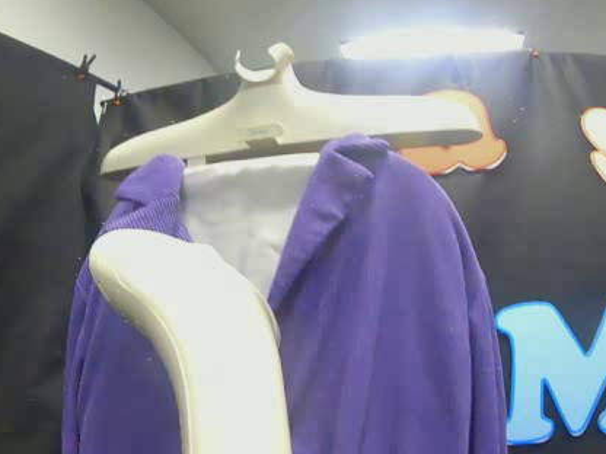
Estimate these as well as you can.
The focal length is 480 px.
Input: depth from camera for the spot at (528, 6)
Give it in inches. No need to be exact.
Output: 96 in.
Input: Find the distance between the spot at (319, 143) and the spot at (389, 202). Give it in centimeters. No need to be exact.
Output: 10 cm.
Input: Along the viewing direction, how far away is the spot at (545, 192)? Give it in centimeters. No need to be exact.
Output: 93 cm.
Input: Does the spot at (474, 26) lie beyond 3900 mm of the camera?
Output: No.
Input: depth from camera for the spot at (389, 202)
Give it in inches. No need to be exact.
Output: 14 in.
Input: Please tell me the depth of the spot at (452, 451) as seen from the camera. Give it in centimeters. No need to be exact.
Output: 29 cm.
